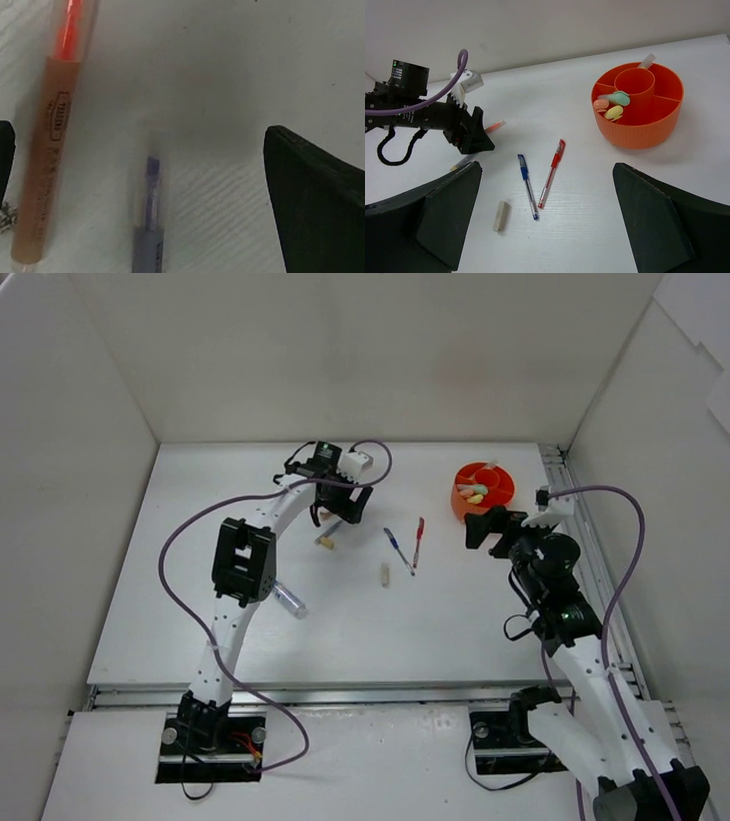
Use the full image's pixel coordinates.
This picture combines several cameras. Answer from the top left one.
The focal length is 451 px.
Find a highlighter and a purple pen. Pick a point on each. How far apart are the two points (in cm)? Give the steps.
Highlighter: at (56, 143), depth ≈ 15.1 cm
Purple pen: at (148, 259), depth ≈ 16.4 cm
Offset in the image plane ≈ 5.4 cm
Depth offset = 16.4 - 15.1 = 1.3 cm
Total distance = sqrt(offset in the image plane^2 + depth offset^2) = sqrt(5.4^2 + 1.3^2) = 5.6 cm
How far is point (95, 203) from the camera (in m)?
0.162
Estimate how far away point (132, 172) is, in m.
0.160
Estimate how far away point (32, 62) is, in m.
0.149
